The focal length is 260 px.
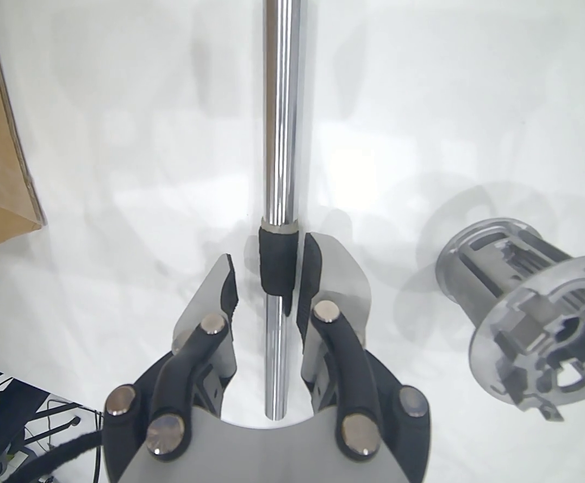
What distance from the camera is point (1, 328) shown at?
21.6 centimetres

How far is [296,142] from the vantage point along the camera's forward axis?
0.112 meters

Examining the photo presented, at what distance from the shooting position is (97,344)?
19.8cm

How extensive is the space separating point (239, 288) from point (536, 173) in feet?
0.495

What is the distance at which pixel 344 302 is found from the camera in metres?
0.088

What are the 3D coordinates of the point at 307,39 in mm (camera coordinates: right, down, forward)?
(5, -77, 99)

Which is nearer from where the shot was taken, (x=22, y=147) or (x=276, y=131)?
(x=276, y=131)

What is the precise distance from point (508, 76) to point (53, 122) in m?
0.213

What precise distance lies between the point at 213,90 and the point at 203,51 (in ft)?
0.051

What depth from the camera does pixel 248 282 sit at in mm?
150

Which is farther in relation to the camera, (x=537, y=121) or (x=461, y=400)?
(x=461, y=400)

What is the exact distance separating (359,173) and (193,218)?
88 millimetres

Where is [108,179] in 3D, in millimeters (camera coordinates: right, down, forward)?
(-105, -33, 137)

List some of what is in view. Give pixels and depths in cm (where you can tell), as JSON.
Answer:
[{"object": "metal hub", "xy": [528, 315]}, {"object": "shiny metal rod", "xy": [280, 119], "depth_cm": 10.3}]

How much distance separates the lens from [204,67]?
107mm

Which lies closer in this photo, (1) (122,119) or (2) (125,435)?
(2) (125,435)

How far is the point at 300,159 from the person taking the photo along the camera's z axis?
11.9 cm

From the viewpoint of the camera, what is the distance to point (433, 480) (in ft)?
0.620
